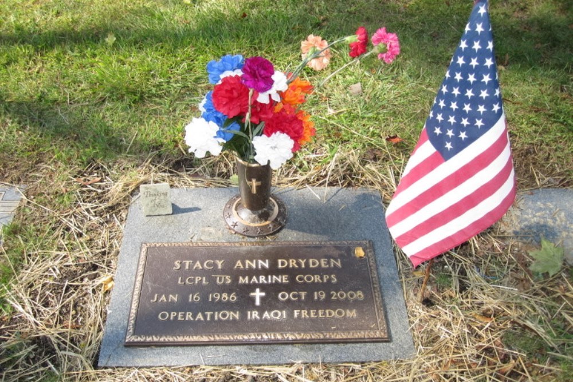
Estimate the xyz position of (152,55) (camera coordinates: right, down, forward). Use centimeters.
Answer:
(-105, -106, 361)

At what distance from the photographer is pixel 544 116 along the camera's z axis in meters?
3.27

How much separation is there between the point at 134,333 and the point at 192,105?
1741mm

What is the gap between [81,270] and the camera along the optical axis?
2414mm

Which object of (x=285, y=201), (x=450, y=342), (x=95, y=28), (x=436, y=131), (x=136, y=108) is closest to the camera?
(x=436, y=131)

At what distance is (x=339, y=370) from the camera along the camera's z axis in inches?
81.8

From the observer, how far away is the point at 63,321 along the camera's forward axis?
223 cm

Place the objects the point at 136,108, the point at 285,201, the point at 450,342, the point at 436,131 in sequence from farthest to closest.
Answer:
1. the point at 136,108
2. the point at 285,201
3. the point at 450,342
4. the point at 436,131

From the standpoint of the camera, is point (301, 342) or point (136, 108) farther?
point (136, 108)

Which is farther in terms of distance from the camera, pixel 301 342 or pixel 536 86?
pixel 536 86

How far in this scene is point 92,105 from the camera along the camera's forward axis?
3.27 m

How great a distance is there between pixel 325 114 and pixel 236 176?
0.88 metres

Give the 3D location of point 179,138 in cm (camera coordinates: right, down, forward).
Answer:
(-71, -35, 305)

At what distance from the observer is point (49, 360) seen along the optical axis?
2.11m

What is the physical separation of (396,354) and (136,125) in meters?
2.19

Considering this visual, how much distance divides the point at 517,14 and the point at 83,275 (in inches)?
162

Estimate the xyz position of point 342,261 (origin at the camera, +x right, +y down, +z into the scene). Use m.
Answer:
(0.29, 0.36, 2.35)

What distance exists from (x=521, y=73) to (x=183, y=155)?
266cm

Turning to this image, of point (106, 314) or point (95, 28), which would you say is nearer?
point (106, 314)

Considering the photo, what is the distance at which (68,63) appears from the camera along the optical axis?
11.8 ft

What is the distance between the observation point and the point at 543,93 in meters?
3.45

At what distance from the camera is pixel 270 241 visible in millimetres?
2426

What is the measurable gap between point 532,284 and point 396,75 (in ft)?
6.09
